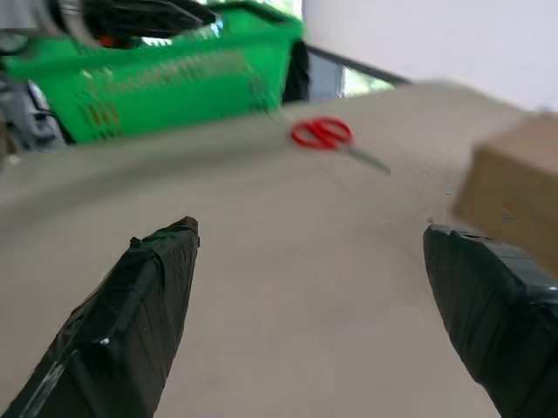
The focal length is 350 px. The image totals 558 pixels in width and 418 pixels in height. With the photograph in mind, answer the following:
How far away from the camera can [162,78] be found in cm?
48.3

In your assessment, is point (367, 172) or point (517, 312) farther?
point (367, 172)

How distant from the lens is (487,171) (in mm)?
295

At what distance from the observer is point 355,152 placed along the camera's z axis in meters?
0.465

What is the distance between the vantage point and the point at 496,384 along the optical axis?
0.068 metres

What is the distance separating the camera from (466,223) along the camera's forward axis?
0.326m

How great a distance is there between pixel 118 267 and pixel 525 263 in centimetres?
8.2

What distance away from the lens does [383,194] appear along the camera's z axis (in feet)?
1.264

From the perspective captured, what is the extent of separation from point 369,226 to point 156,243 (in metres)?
0.290

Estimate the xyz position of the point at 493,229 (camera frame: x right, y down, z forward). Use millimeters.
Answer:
(196, 19, 306)

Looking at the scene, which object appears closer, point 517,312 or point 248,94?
point 517,312

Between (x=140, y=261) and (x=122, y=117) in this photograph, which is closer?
(x=140, y=261)

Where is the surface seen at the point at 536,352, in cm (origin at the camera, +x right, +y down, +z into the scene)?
(4.5, 2.5, 5.9)

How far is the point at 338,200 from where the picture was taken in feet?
1.243

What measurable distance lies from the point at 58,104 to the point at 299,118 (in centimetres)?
34.8

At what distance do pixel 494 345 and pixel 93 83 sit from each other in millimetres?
521

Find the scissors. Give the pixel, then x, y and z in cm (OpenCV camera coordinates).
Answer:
(325, 136), at (7.2, -10.3, 49.1)

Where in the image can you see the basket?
(166, 78)

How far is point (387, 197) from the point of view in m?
0.380
